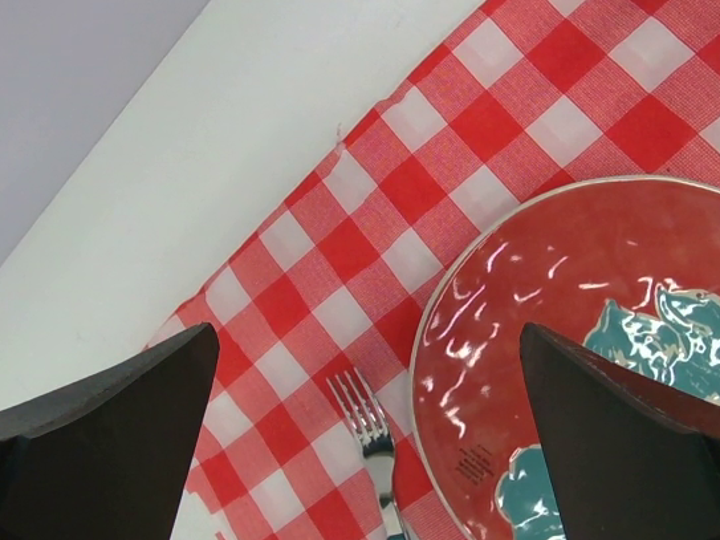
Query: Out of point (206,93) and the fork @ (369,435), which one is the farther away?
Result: point (206,93)
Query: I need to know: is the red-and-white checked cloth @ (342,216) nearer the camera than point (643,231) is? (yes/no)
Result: No.
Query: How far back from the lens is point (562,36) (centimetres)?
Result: 28.9
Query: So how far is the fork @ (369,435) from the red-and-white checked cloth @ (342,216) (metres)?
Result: 0.137
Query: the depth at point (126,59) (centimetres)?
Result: 39.5
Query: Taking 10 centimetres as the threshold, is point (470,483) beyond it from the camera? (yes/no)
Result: Yes.
